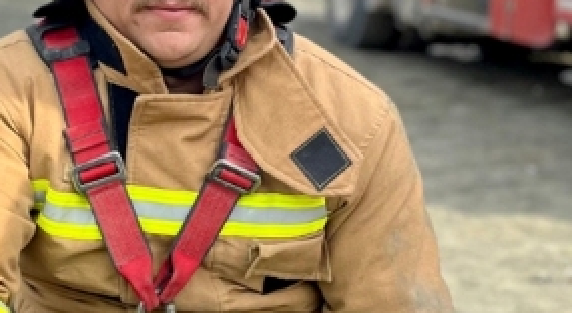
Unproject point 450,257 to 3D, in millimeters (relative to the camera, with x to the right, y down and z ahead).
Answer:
(625, 386, 6082)

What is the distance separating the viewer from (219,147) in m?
2.60

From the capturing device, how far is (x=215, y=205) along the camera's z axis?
2536mm

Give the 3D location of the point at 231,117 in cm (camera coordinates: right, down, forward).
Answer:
(-9, -6, 262)

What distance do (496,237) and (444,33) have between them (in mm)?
5034

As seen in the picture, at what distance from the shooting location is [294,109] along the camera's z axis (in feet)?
8.66

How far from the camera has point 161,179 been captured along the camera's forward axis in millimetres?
2560

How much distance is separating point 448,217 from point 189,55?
13.5 feet

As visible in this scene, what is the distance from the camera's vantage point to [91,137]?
252cm

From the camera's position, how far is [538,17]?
29.0 feet

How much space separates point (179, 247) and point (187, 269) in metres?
0.04

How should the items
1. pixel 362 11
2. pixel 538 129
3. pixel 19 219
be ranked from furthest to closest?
pixel 362 11
pixel 538 129
pixel 19 219

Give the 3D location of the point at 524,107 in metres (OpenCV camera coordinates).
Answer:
(1.43, -0.30, 9.62)

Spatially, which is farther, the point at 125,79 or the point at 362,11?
the point at 362,11

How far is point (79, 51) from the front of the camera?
263 centimetres

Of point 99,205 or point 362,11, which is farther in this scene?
point 362,11

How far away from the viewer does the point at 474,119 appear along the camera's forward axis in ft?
30.0

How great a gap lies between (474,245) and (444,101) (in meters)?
3.64

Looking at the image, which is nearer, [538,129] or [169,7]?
[169,7]

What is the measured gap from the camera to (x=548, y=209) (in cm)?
688

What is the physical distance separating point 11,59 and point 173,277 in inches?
18.3

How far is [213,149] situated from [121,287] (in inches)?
10.8

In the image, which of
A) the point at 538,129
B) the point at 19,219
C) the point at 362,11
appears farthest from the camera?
the point at 362,11
